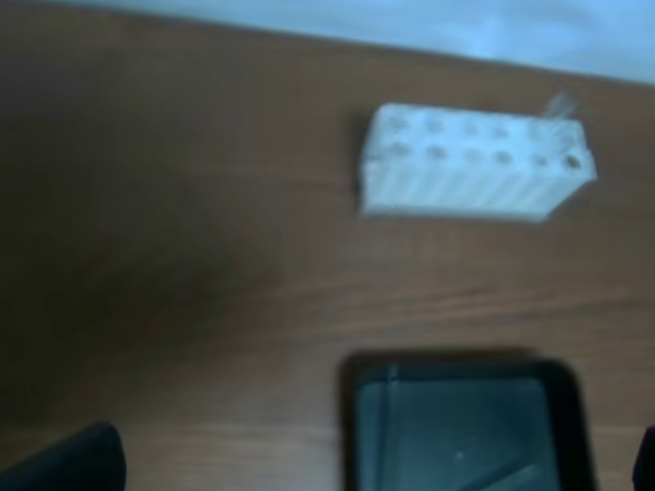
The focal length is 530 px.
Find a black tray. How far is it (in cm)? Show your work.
Location: (472, 475)
Edge pixels: (349, 453), (588, 448)
Apparent span = sqrt((588 - 349)^2 + (453 - 448)^2) = 239 px
Physical span ≈ 19.5 cm
Distance from the camera = focal length * physical span / apparent span = 530 * 19.5 / 239 = 43.2 cm
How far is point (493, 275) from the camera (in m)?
0.489
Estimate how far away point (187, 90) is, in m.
0.490
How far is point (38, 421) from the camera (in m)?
0.371
